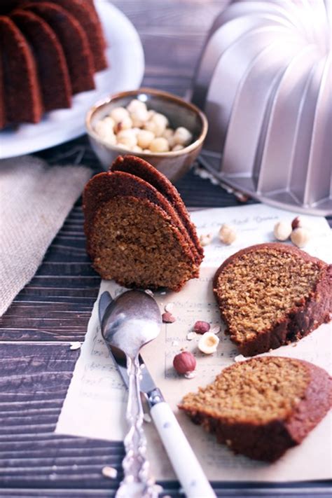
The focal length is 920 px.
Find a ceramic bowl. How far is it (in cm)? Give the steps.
Location: (175, 119)
Endpoints: (85, 120), (204, 137)
Size in the image = √((204 − 85)² + (137 − 120)²) = 120 px
Real size ≈ 9.7 cm
Depth = focal length × real size / size in the image = 920 × 9.7 / 120 = 74.4 cm
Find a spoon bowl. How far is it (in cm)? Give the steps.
Location: (131, 322)
Endpoints: (112, 349), (147, 293)
Size in the image = √((147 − 112)² + (349 − 293)²) = 66 px
Real size ≈ 4.5 cm
Depth = focal length × real size / size in the image = 920 × 4.5 / 66 = 62.7 cm
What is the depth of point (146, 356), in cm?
61.4
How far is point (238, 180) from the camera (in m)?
0.754
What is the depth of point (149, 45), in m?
0.946
